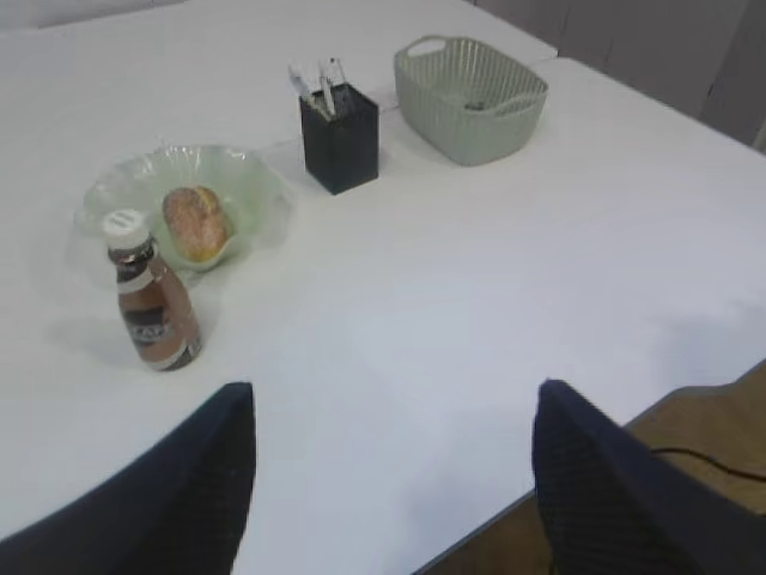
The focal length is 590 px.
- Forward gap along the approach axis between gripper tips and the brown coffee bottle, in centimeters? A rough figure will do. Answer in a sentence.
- The axial distance from the jaws to the brown coffee bottle is 35 cm.
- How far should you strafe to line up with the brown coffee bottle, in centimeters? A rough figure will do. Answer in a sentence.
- Seen from the wrist camera, the brown coffee bottle is offset from the fingertips by 20 cm left.
